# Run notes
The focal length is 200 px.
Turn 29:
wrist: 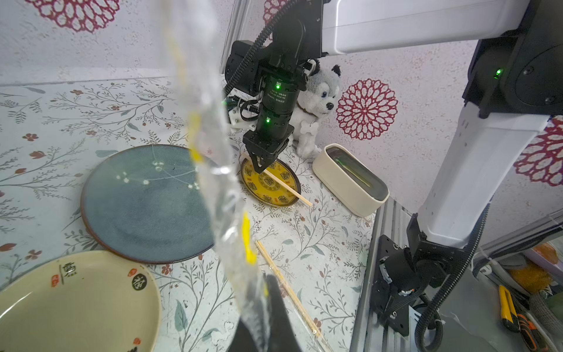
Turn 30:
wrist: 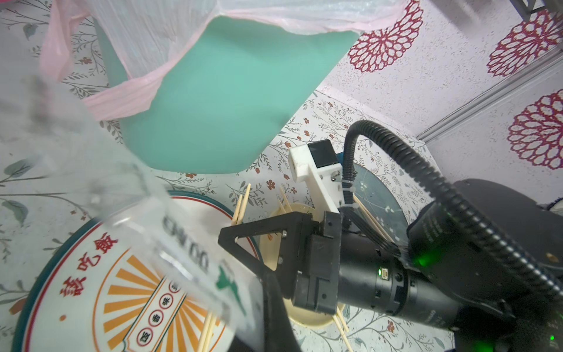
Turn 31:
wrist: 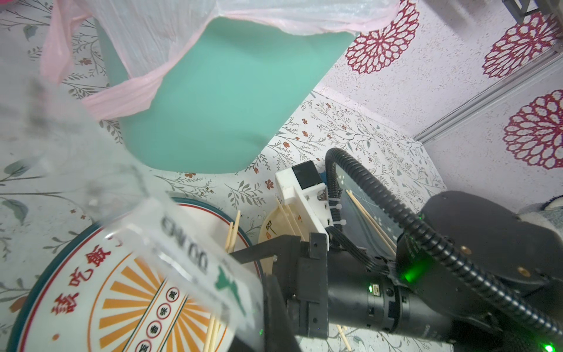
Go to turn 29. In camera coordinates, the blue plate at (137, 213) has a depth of 28.0 cm.
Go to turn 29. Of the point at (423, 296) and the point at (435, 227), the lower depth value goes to the point at (435, 227).
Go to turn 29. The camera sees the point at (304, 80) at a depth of 29.3 cm.
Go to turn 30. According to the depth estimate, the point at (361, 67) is 55.4 cm from the camera.
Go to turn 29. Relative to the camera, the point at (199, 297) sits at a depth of 25.4 cm.
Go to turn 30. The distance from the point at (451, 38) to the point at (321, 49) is 63.1 cm.
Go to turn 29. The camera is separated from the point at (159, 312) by 21.6 cm.
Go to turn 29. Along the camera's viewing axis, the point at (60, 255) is 22.5 cm out.
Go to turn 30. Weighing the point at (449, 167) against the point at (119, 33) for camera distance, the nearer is the point at (119, 33).
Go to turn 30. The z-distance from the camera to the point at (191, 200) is 24.6 cm.
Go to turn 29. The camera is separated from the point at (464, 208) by 26.6 cm.
